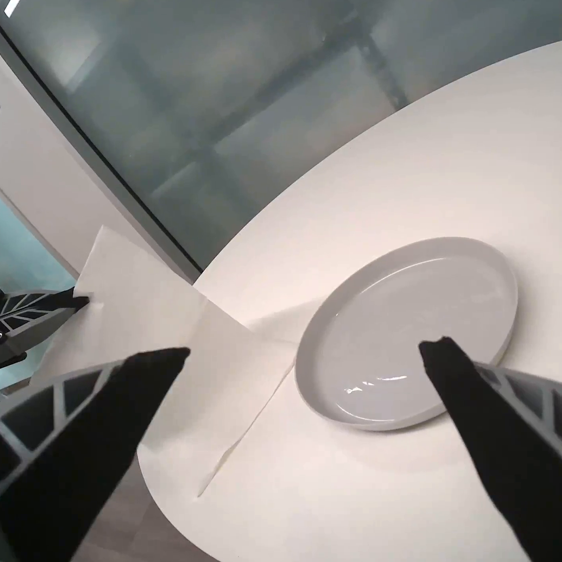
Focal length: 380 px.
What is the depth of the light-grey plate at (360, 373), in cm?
28.4
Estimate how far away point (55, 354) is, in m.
0.289
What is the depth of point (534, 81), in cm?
53.8
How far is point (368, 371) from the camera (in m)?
0.289
